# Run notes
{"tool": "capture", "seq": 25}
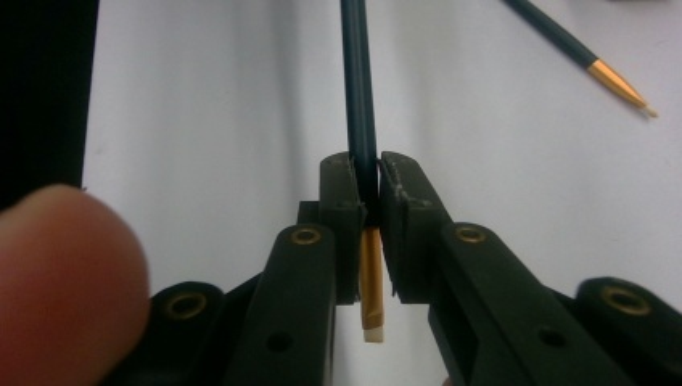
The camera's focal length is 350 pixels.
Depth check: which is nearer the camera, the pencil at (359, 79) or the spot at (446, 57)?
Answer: the pencil at (359, 79)
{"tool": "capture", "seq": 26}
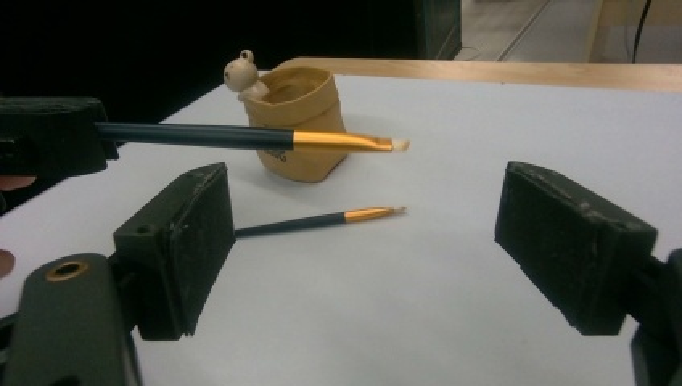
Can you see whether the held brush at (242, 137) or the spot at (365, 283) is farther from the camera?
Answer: the spot at (365, 283)
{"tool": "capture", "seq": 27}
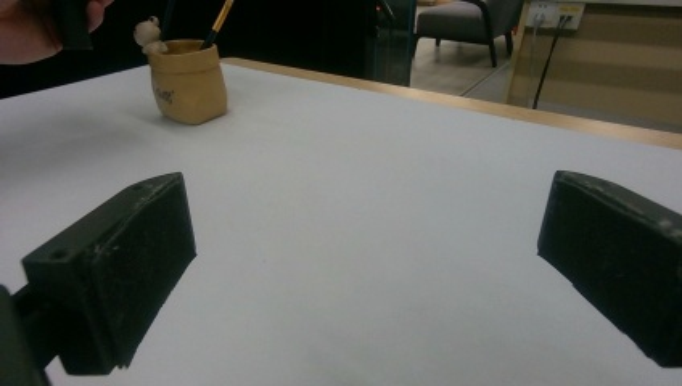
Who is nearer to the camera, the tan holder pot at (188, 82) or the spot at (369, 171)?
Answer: the spot at (369, 171)
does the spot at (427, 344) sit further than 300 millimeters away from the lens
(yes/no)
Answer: no
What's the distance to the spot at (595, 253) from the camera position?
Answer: 75 millimeters
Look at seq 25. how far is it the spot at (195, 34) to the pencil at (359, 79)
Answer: 123 millimeters
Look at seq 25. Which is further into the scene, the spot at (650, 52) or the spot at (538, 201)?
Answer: the spot at (650, 52)
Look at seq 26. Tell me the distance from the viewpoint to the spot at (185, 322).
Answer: 77 millimeters
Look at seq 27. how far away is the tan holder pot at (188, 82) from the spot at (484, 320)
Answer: 350 millimeters
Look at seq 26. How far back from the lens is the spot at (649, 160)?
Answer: 232 millimeters
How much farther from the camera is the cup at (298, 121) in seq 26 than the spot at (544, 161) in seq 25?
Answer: 81 millimeters
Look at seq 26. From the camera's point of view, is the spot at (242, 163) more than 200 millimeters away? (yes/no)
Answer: yes
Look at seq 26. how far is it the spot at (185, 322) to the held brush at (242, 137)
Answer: 67 millimeters
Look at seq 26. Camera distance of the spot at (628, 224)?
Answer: 67 millimeters
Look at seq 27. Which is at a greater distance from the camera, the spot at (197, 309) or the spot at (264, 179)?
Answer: the spot at (264, 179)
